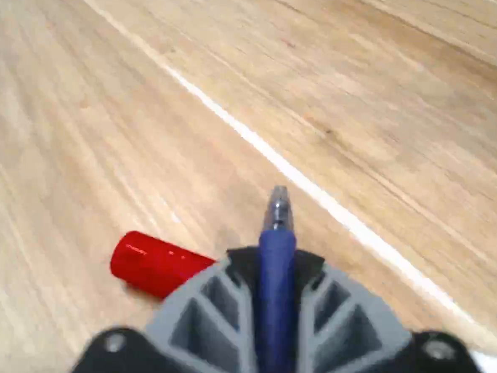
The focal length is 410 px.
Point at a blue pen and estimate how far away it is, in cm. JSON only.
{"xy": [275, 310], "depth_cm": 9.6}
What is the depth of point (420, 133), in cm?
19.3
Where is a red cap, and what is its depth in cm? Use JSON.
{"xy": [151, 264], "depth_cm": 12.4}
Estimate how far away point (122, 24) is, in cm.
26.1
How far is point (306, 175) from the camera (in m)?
0.170
